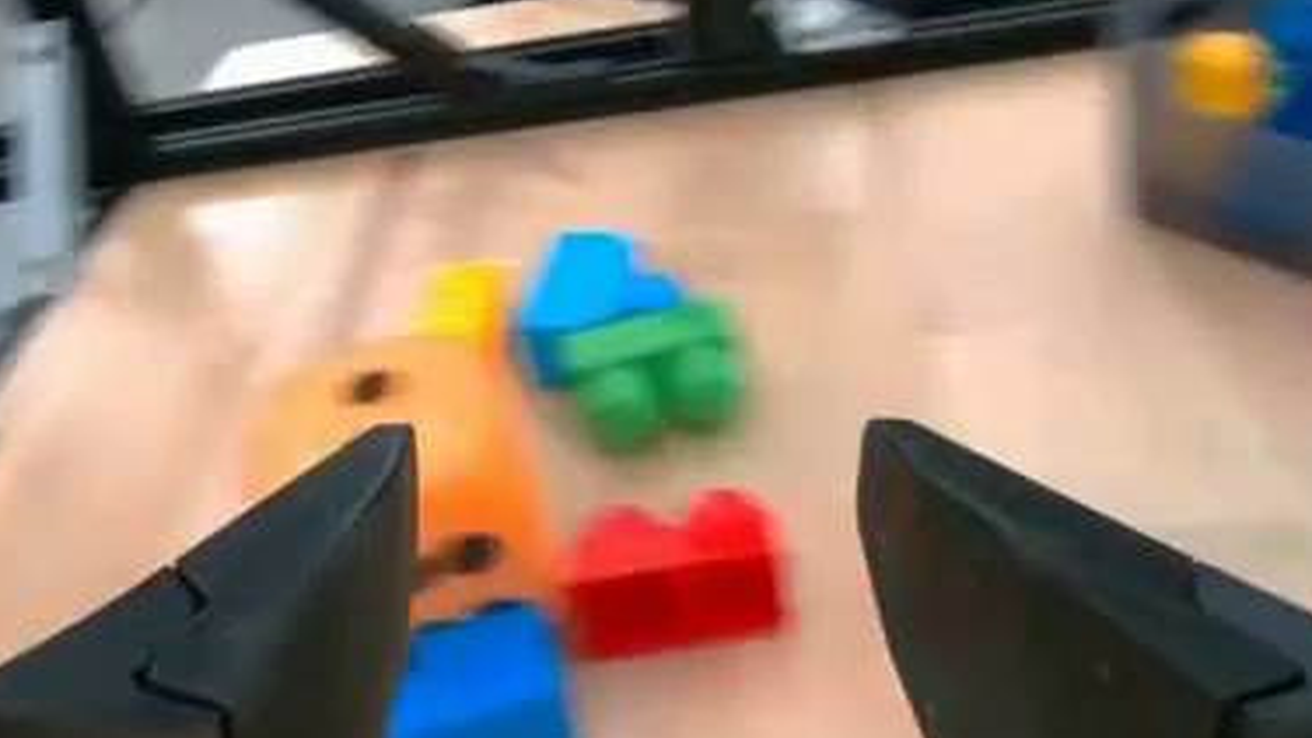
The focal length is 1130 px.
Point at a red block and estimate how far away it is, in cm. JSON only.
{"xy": [673, 582], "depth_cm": 32.6}
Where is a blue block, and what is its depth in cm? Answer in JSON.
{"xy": [477, 722], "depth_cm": 30.1}
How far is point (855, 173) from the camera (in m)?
0.526
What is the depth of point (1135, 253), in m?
0.437
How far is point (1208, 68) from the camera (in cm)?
41.5
